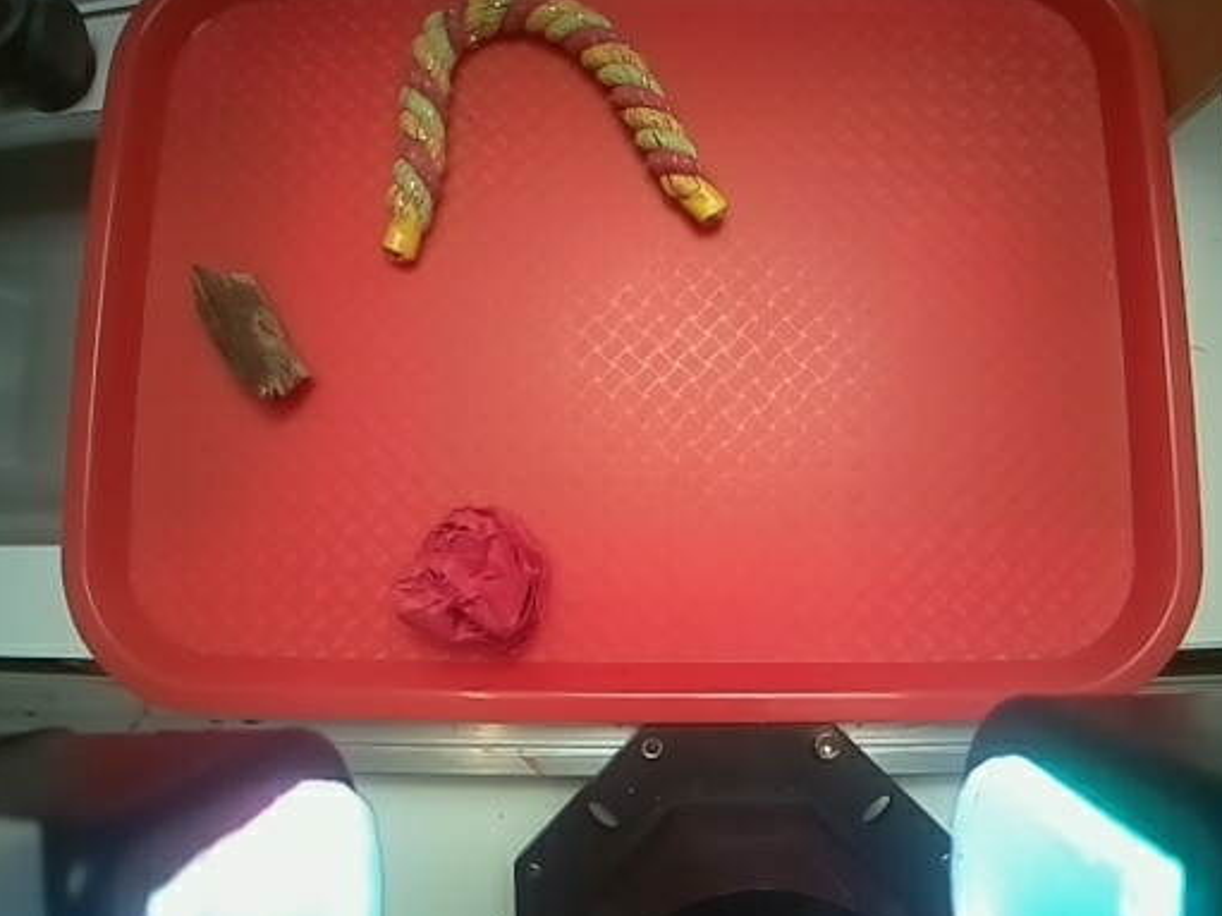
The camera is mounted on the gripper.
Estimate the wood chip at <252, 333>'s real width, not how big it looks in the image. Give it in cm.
2.5 cm
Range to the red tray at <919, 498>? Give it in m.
0.290 m
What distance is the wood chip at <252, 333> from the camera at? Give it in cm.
28.6 cm
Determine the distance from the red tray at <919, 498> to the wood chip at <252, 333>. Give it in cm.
25.4 cm
